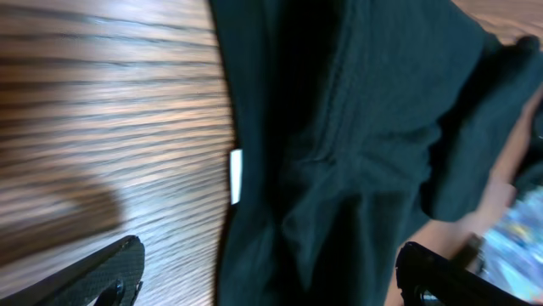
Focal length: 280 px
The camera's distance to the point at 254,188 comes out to 13.6 cm.
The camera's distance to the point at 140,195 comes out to 10.4 cm.
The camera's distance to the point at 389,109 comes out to 16.4 cm.
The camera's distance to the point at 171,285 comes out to 12.7 cm.
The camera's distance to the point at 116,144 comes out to 9.3 cm.
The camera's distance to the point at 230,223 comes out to 13.7 cm.
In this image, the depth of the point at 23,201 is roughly 8.3 cm.
